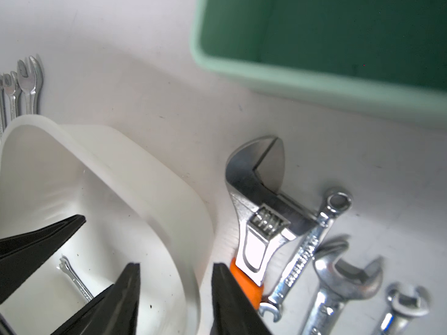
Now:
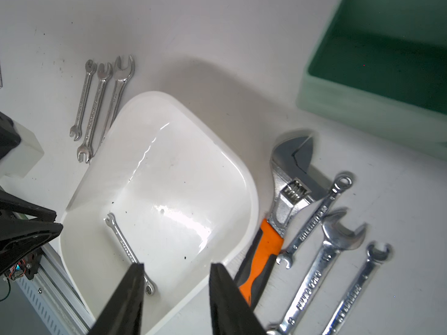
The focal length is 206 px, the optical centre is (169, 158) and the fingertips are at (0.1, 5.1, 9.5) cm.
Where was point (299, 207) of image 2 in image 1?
[277, 244]
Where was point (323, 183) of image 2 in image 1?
[308, 202]
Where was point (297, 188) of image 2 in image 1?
[270, 217]
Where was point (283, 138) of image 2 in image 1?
[238, 143]
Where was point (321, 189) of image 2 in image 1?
[305, 216]
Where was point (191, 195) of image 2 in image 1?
[139, 233]
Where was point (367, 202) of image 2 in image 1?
[380, 225]
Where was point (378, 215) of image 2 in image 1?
[400, 243]
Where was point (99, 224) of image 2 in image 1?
[53, 271]
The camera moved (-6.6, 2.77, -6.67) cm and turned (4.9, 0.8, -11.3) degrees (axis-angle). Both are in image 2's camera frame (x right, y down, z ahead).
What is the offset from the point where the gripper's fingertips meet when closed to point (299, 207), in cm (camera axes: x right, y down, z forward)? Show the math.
In image 1: (277, 244)
Lens distortion: small
With the camera's turn undone = (277, 244) rotated by (-4.9, -0.8, 11.3) degrees = (257, 285)
Shift in y = 285 - 207 = 78 px
Pixels from centre = 285 - 158 = 127 px
Depth = (focal length * move down - pixels from centre * move ahead) / shift = (206 * 2.77 - 127 * (-6.67)) / 78 = (570.62 - (-847.09)) / 78 = 1417.71 / 78 = 18.2 cm
Right of the camera: about 11.5 cm
Down from the camera: about 4.1 cm
Offset = (right, down, depth) - fingertips = (11.5, 4.1, 18.2) - (0.1, 5.1, 9.5) = (11.4, -1.0, 8.7) cm
Is that point where the fingertips would close? no
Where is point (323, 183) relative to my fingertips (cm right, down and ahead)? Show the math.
In image 1: (308, 202)
Lens distortion: small
With the camera's turn undone = (308, 202) rotated by (-4.9, -0.8, 11.3) degrees = (294, 247)
Shift in y = 247 - 183 = 64 px
Pixels from centre = 247 - 158 = 89 px
Depth = (focal length * move down - pixels from centre * move ahead) / shift = (206 * 2.77 - 89 * (-6.67)) / 64 = (570.62 - (-593.63)) / 64 = 1164.25 / 64 = 18.2 cm
Right of the camera = (x - centre x) * depth / focal length = (323 - 169) * 18.2 / 206 = 13.6 cm
Down from the camera = (y - centre y) * depth / focal length = (183 - 158) * 18.2 / 206 = 2.2 cm
Offset = (right, down, depth) - fingertips = (13.6, 2.2, 18.2) - (0.1, 5.1, 9.5) = (13.5, -2.9, 8.7) cm
Is that point where the fingertips would close? no
